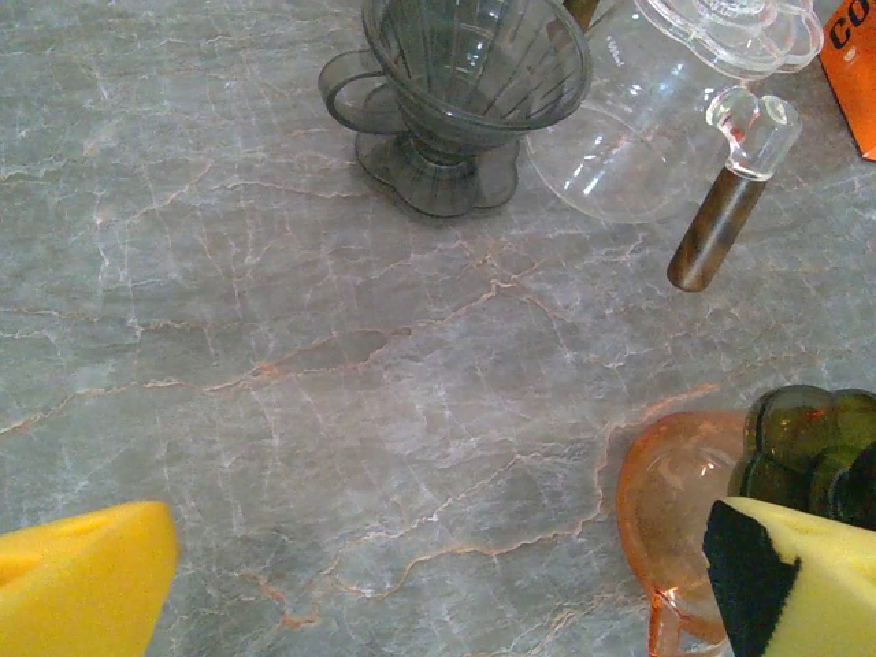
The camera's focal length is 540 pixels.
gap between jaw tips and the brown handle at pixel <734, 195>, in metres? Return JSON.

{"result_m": 0.223}

